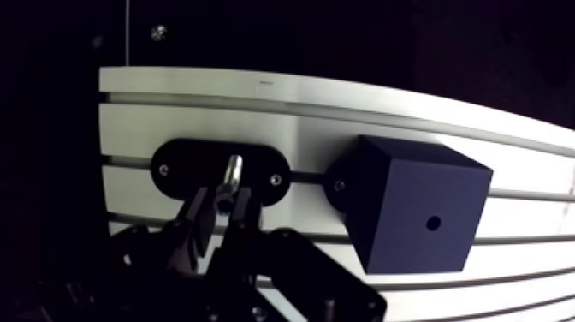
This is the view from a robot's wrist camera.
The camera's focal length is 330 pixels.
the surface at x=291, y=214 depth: 25.4 cm.
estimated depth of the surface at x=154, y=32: 21.1 cm.
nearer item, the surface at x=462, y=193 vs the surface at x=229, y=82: The surface at x=462, y=193.
